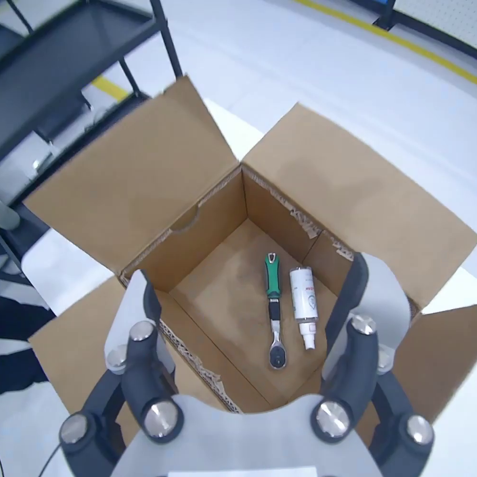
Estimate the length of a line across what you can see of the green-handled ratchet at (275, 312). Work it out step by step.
Physical span ≈ 19.4 cm
Edge pixels: (272, 252), (278, 369)
Span in the image = √((278 - 272)² + (369 - 252)²) = 117 px
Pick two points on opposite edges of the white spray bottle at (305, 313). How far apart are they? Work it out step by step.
Physical span ≈ 13.4 cm
Edge pixels: (300, 267), (310, 350)
Span in the image = √((310 - 300)² + (350 - 267)²) = 84 px
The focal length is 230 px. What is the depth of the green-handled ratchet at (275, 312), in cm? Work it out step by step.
Depth = focal length × physical span / span in the image = 230 × 19.4 / 117 = 38.1 cm
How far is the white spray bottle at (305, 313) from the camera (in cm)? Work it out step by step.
Depth = focal length × physical span / span in the image = 230 × 13.4 / 84 = 36.7 cm
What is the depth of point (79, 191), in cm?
25.9
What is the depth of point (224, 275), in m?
0.436
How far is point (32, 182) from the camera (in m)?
0.733
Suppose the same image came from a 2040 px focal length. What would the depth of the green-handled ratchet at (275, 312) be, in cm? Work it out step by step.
Depth = focal length × physical span / span in the image = 2040 × 19.4 / 117 = 338.3 cm
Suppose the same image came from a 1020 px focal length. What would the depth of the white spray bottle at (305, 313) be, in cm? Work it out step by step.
Depth = focal length × physical span / span in the image = 1020 × 13.4 / 84 = 162.7 cm
